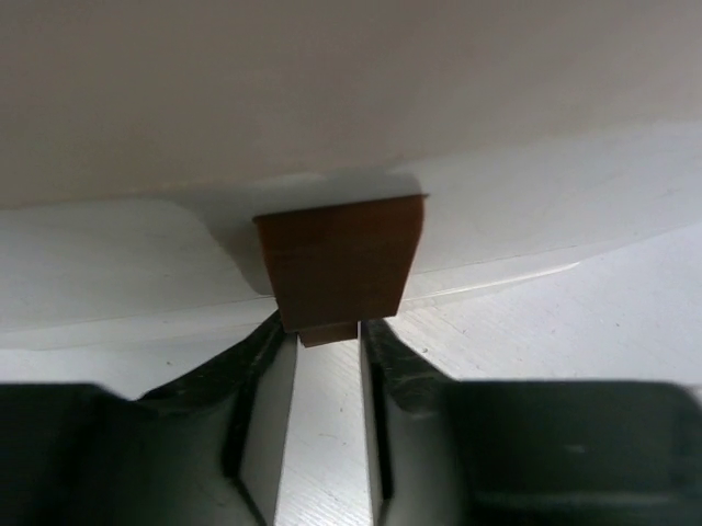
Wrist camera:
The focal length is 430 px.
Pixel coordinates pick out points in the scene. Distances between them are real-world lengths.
The distance from the point at (542, 289) to the point at (45, 352) is 30.3cm.
The actual distance between the point at (684, 277) and the point at (236, 498) is close to 32.5cm.
Of the two, the point at (684, 277) and the point at (45, 352), the farther is the point at (684, 277).
